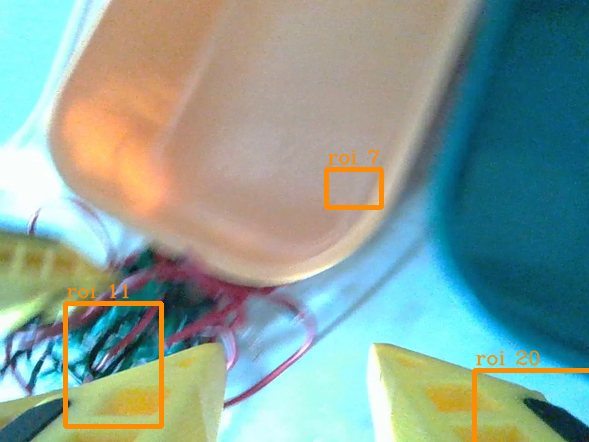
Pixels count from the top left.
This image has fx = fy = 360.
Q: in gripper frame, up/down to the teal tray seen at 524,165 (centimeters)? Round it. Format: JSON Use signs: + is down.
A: {"down_cm": -2}
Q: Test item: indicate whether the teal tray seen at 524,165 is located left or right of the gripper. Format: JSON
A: {"value": "right"}
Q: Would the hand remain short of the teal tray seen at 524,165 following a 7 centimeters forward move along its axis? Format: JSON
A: {"value": true}
